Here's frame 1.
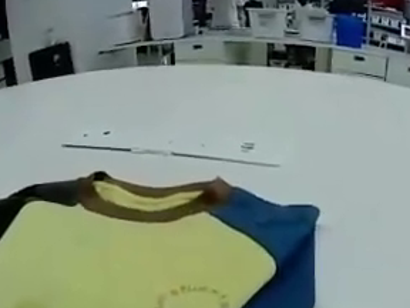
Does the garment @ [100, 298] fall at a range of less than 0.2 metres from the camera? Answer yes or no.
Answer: yes
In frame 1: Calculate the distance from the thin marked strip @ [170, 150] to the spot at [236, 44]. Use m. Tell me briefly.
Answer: My estimate is 2.294 metres.
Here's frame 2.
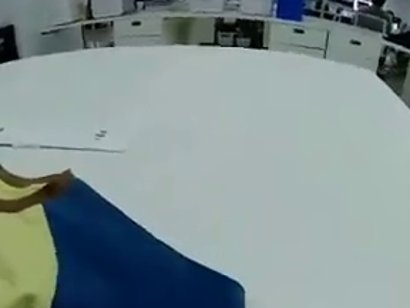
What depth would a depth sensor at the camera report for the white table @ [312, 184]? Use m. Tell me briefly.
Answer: About 0.270 metres from the camera.
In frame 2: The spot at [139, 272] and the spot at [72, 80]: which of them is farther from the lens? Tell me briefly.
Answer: It's the spot at [72, 80].
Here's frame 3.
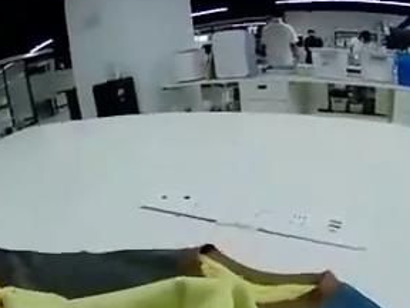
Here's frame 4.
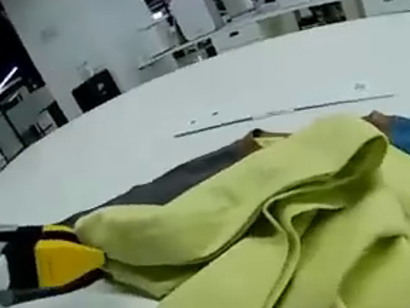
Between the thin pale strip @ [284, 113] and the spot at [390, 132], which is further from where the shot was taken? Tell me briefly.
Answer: The thin pale strip @ [284, 113] is further away.
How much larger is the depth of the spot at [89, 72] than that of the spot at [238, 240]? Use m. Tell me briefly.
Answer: Depth difference is 2.656 metres.
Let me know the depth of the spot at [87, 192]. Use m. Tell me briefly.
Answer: It's 0.396 metres away.
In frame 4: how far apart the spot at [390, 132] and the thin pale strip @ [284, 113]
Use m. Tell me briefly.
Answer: Straight line: 0.143 metres.
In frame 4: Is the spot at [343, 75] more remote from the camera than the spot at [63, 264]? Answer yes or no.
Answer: yes
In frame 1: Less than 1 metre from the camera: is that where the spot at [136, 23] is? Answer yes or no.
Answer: no
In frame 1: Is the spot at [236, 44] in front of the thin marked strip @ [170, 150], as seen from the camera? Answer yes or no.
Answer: no
